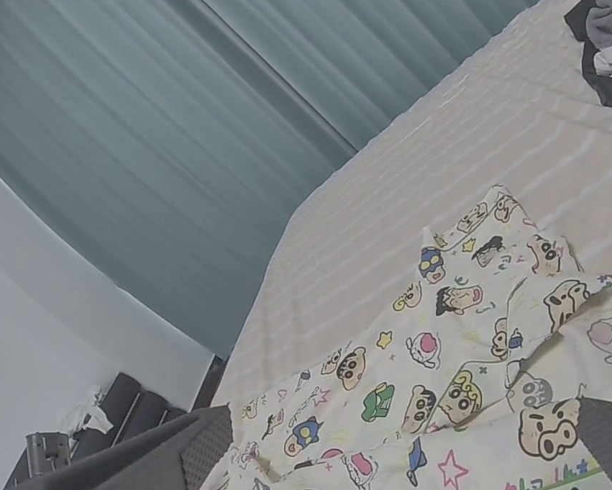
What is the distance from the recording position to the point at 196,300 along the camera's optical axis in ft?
7.621

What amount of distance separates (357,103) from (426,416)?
1425mm

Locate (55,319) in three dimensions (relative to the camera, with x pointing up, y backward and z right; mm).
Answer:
(-419, -1978, -1433)

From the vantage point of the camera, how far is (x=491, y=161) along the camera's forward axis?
1.738 feet

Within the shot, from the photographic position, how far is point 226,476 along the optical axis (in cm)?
53.2

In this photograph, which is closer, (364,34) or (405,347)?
(405,347)

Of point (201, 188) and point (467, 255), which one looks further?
point (201, 188)

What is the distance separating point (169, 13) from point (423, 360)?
5.654ft

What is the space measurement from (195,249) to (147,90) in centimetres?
87.2

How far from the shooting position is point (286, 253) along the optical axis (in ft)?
3.962

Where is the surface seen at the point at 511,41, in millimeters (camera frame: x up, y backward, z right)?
(571, -838, 549)

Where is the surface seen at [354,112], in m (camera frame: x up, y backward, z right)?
(0.570, -1.545, 0.195)

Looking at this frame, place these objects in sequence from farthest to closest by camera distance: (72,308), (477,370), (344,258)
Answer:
1. (72,308)
2. (344,258)
3. (477,370)

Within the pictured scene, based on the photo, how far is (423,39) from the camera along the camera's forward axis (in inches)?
52.21

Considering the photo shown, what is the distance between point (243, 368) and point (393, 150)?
2.279ft

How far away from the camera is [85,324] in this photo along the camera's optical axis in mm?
2072

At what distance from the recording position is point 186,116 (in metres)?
1.700

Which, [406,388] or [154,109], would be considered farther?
[154,109]

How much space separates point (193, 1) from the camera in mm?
1414

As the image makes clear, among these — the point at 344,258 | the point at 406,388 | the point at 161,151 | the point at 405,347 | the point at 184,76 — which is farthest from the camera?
the point at 161,151

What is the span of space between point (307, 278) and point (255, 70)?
1070mm

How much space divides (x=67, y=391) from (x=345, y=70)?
2170 millimetres

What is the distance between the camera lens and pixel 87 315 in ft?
6.902
